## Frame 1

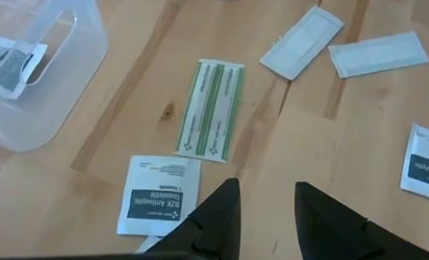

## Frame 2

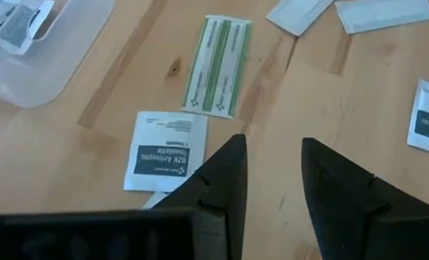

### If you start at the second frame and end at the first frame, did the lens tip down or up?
up

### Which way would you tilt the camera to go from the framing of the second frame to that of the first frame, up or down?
up

